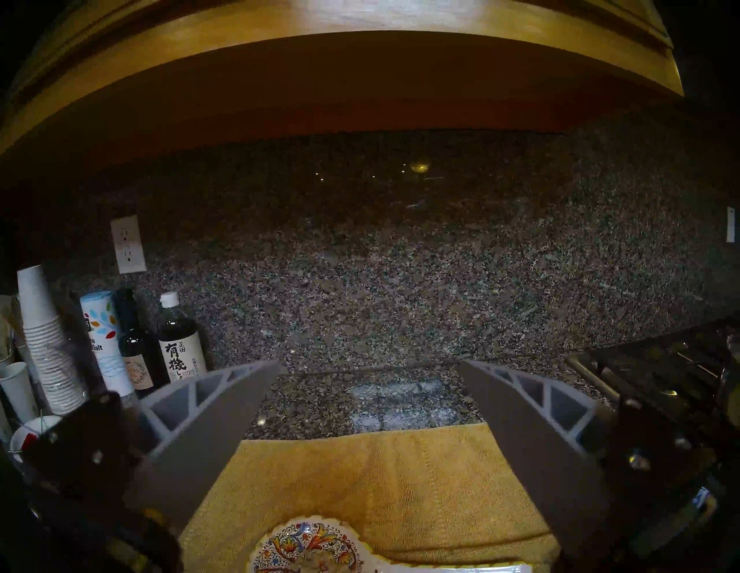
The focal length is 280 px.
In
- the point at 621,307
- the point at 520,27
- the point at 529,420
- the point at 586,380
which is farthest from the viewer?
the point at 621,307

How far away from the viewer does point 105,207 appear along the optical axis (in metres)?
0.47

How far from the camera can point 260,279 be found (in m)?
0.52

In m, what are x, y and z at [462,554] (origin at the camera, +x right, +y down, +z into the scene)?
(0.089, 0.253, 0.220)

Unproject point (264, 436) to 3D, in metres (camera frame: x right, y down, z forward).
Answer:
(-0.158, 0.225, 0.402)

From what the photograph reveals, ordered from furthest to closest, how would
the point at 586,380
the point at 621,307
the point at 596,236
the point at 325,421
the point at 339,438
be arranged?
the point at 621,307
the point at 596,236
the point at 586,380
the point at 325,421
the point at 339,438

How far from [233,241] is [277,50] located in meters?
0.35

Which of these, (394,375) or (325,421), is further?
(394,375)

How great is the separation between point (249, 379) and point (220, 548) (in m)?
0.28

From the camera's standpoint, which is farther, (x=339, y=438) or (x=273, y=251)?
(x=273, y=251)

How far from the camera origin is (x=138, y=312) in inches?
20.45

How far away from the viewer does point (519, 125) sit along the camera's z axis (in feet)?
1.48

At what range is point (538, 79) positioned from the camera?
0.899 ft

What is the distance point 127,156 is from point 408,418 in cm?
67.6

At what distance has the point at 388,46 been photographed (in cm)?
21.6

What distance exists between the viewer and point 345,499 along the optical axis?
0.29 m

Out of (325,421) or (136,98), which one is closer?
(136,98)

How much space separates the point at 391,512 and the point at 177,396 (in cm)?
30.2

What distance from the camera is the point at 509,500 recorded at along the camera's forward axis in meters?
0.27

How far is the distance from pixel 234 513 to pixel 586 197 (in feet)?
2.52

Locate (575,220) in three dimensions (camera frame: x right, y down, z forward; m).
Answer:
(0.415, -0.135, 0.517)

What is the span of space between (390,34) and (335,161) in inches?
11.28

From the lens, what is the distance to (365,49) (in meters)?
0.22
